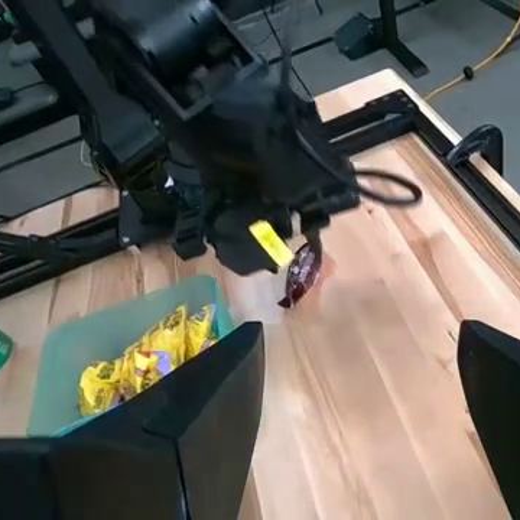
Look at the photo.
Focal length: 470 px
tool tip to the dark brown candy bar @ (304, 272) along axis: 14.8 inches
the dark brown candy bar @ (304, 272) side-to-side offset: left 1.3 inches
